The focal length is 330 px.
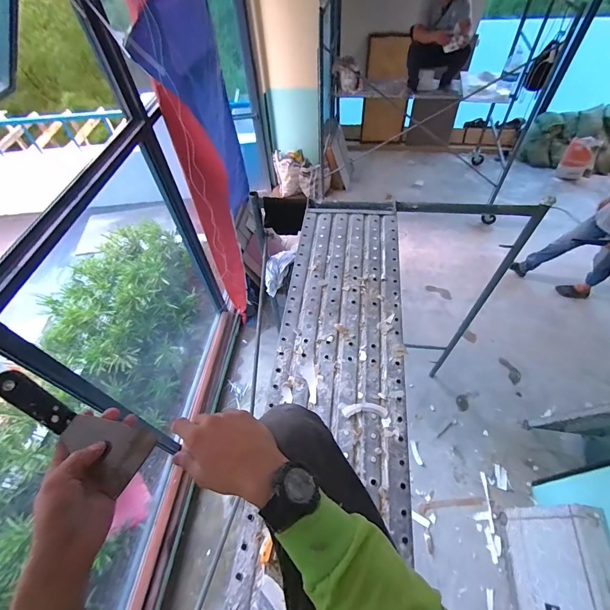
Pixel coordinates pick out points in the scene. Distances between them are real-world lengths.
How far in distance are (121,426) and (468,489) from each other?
239.5 cm

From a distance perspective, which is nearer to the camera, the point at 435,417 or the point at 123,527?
the point at 123,527

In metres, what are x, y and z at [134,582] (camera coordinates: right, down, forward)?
(-0.928, 1.510, 1.773)

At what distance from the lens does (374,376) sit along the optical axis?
0.918 m

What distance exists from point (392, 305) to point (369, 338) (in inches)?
5.91

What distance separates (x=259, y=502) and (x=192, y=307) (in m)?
2.619

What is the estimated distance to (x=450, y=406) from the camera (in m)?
2.490

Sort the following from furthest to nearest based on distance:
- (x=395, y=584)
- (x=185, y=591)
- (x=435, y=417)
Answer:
1. (x=435, y=417)
2. (x=185, y=591)
3. (x=395, y=584)

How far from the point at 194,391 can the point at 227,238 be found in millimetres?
1193

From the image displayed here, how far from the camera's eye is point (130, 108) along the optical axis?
1.527 m

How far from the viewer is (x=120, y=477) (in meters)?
0.378

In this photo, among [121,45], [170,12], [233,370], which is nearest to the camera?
[121,45]

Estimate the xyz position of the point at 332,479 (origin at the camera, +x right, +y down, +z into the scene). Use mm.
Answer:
(31, 198, 370)

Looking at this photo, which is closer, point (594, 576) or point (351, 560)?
point (351, 560)

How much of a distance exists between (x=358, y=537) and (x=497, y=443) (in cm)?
256.0

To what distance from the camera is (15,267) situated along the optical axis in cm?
102.3

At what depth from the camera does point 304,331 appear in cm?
102.4

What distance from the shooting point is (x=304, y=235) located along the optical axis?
4.192ft

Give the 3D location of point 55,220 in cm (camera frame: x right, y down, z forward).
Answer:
(-86.6, -29.1, 112.8)

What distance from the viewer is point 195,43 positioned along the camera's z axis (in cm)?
189.0

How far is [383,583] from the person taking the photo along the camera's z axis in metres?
0.289

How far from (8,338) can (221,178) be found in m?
1.301

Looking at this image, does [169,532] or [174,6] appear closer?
[174,6]
